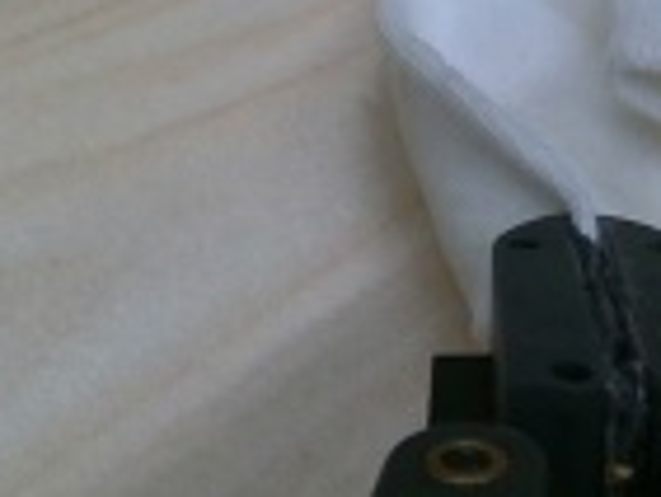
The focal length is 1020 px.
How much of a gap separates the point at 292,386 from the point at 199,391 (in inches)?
0.42

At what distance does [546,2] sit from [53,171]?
6.5cm

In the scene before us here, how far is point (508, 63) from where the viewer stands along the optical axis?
0.119m

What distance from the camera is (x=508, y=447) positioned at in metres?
0.068

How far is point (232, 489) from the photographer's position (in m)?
0.116

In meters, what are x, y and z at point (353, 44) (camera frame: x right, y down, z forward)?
(0.004, -0.028, 0.141)

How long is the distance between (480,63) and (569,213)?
0.029 meters

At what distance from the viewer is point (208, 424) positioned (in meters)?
0.119

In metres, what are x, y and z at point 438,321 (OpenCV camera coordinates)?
(0.014, 0.009, 0.124)

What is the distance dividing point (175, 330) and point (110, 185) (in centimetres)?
2.1

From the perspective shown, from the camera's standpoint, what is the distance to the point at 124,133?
135 millimetres

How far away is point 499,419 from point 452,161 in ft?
0.126

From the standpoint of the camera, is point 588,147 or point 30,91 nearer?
point 588,147

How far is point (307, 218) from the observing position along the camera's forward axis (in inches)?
5.13

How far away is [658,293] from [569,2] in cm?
5.4

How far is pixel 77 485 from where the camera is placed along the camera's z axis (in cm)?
11.7

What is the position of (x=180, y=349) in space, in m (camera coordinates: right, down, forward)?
(-0.017, 0.012, 0.123)

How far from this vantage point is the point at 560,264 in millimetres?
88

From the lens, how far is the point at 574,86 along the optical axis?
11.7 cm
